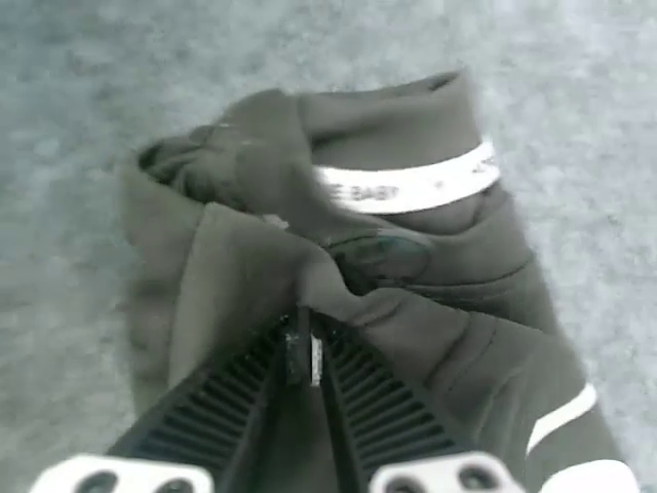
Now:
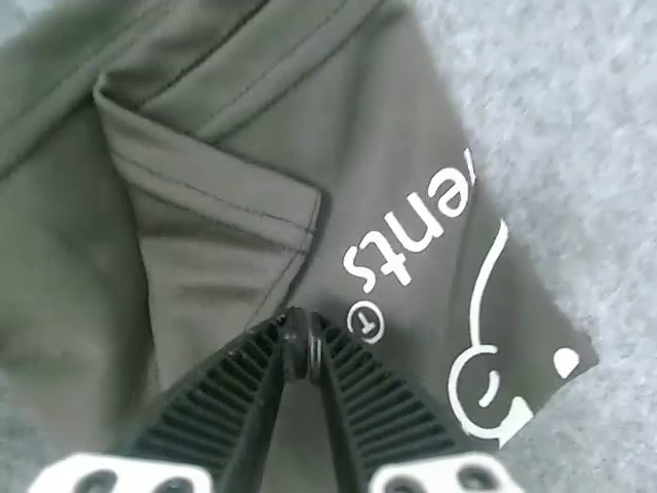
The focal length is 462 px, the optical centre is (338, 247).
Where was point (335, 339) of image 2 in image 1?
on the gripper
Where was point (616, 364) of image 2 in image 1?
out of view
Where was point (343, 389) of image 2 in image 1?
on the gripper
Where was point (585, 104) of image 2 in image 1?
out of view
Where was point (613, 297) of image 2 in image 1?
out of view
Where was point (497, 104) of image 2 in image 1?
[577, 240]
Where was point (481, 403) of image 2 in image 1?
out of view
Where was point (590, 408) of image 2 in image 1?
out of view
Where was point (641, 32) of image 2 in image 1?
out of view
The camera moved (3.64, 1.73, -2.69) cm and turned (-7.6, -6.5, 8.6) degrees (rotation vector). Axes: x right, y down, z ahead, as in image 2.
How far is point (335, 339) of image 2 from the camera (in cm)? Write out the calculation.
Match in image 1: it moves with the camera, so can't triangulate
Depth by eye ≈ 11.7 cm
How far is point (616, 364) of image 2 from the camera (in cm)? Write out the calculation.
Match in image 1: out of view, so can't triangulate
Depth by eye ≈ 18.1 cm
